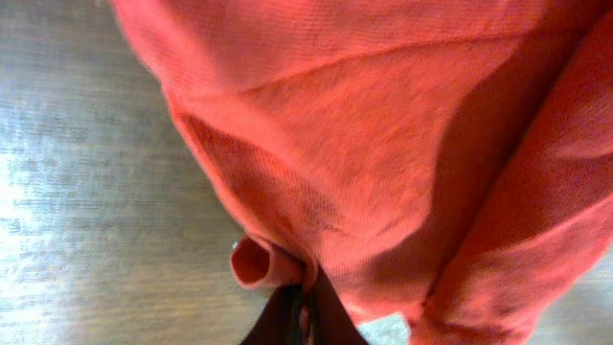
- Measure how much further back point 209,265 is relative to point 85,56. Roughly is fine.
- 3 cm
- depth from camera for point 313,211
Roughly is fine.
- 9 cm
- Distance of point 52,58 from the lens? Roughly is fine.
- 6 cm
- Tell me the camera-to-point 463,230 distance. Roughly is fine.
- 10 cm
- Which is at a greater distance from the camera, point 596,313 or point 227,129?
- point 596,313
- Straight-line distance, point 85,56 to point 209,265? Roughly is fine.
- 6 cm
